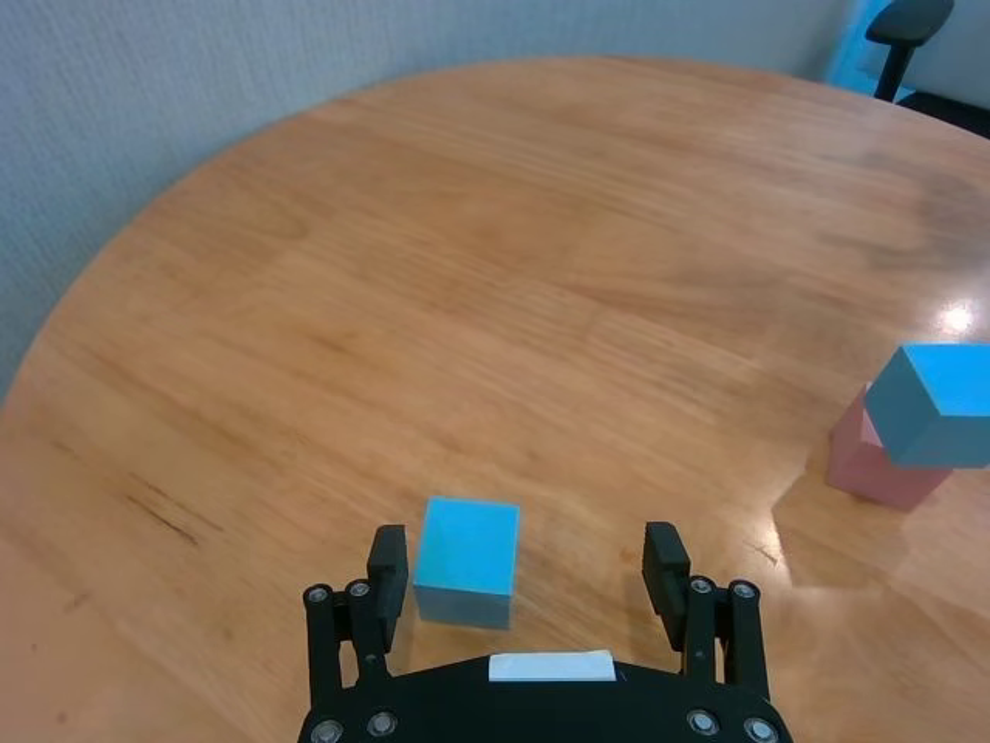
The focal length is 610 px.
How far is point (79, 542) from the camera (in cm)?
22.0
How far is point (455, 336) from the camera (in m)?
0.287
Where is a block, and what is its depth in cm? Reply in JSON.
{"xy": [469, 559], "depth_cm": 18.3}
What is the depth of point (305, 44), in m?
0.414
